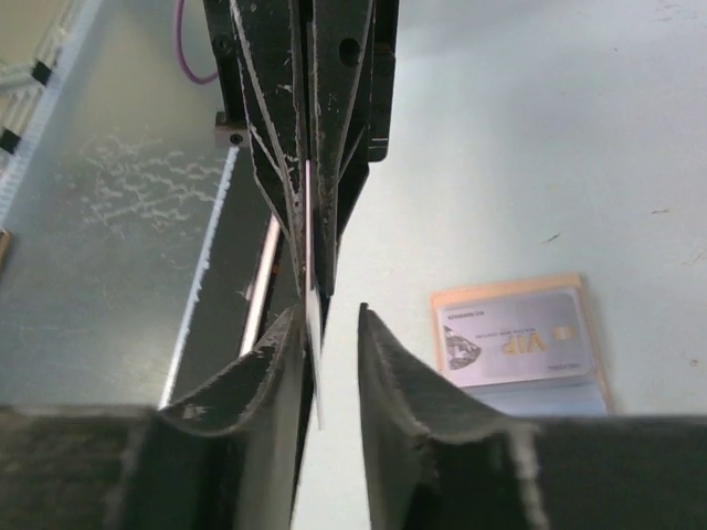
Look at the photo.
Prompt: Find how much deeper pixel <97, 187> is than pixel <352, 257> in this image.
A. 0.147 m
B. 0.241 m
Response: A.

Prompt: Depth ordering question: pixel <499, 367> in front of pixel <657, 88> relative to the camera?
A. No
B. Yes
Response: B.

Prompt: What's the as-the-crow-flies distance from pixel <352, 257> to pixel <97, 187>?
A. 0.781 m
B. 0.348 m
C. 0.521 m
D. 1.169 m
Response: B.

